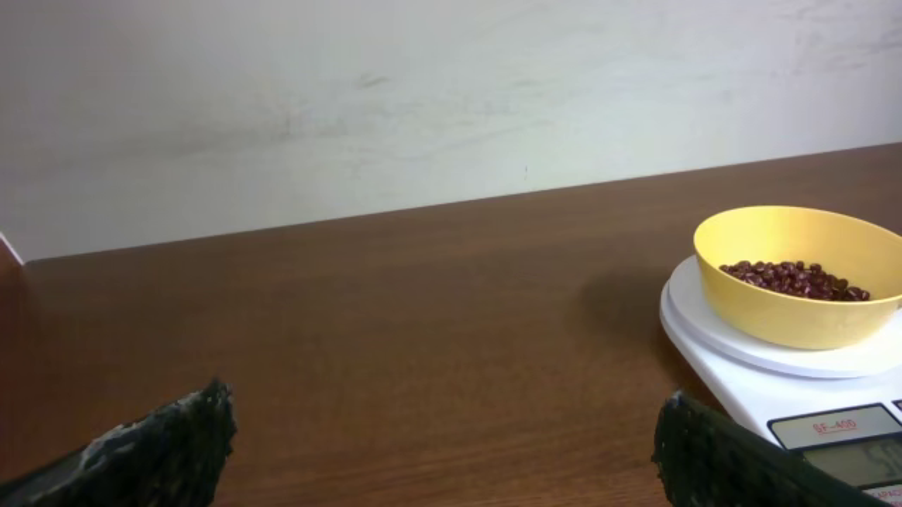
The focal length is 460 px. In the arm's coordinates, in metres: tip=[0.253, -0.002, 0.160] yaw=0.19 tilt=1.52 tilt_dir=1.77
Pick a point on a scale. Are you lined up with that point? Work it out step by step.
Scale: pixel (733, 354)
Where the gripper would land if lowered vertically: below the picture
Gap right in the picture ≈ 0.164 m
Gap up in the picture ≈ 0.157 m
Picture right, in the arm's axes = (cos(yaw), sin(yaw)) = (cos(0.19), sin(0.19)) = (0.982, 0.189)
Picture up, in the arm's axes = (-sin(yaw), cos(yaw)) = (-0.189, 0.982)
Move = gap right · picture right + gap up · picture up = 0.164 · (0.982, 0.189) + 0.157 · (-0.189, 0.982) = (0.131, 0.185) m
New position = tip + move = (0.253, -0.002) + (0.131, 0.185) = (0.384, 0.183) m
Distance to move = √(0.131² + 0.185²) = 0.227 m
Lined up (within 0.02 m)? 0.227 ≥ 0.02, so no
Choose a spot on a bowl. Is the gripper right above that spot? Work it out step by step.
Bowl: pixel (789, 317)
Where the gripper would land if lowered vertically: below the picture
Gap right in the picture ≈ 0.183 m
Gap up in the picture ≈ 0.144 m
Picture right, in the arm's axes = (cos(yaw), sin(yaw)) = (cos(0.19), sin(0.19)) = (0.982, 0.189)
Picture up, in the arm's axes = (-sin(yaw), cos(yaw)) = (-0.189, 0.982)
Move = gap right · picture right + gap up · picture up = 0.183 · (0.982, 0.189) + 0.144 · (-0.189, 0.982) = (0.152, 0.176) m
New position = tip + move = (0.253, -0.002) + (0.152, 0.176) = (0.405, 0.174) m
Distance to move = √(0.152² + 0.176²) = 0.233 m
Lined up (within 0.02 m)? 0.233 ≥ 0.02, so no
